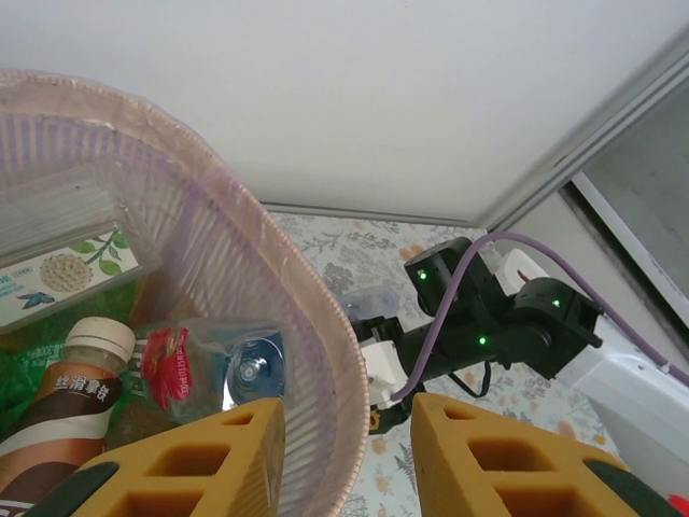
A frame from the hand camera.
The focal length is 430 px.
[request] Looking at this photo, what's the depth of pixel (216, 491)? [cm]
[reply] About 6 cm
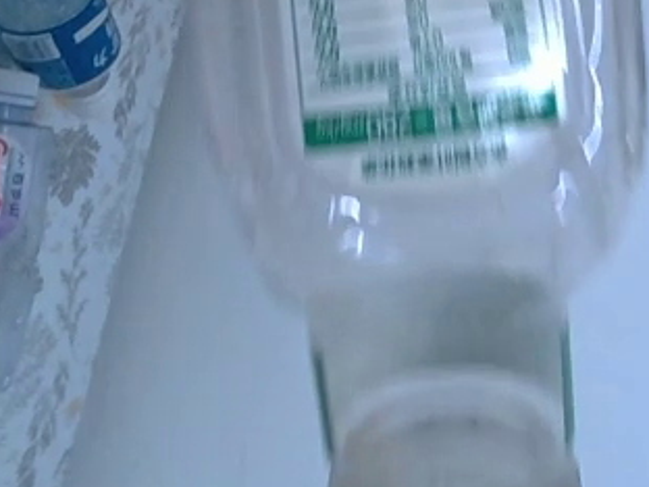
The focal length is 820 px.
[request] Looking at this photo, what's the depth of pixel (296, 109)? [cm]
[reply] About 9 cm
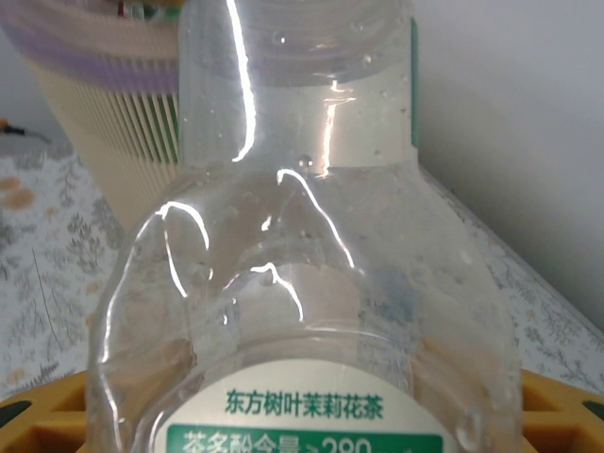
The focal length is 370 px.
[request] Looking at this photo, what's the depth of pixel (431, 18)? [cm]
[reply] About 55 cm
